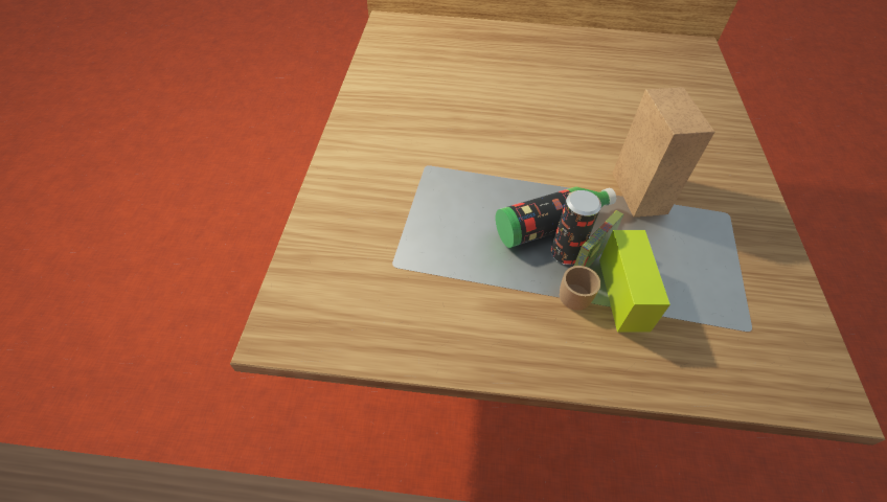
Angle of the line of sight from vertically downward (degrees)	38 deg
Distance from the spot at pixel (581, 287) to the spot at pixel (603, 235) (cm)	9.4 cm
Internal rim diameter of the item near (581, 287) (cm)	5.1 cm
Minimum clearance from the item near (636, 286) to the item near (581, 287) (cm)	2.6 cm
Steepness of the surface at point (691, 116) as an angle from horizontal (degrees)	0 deg
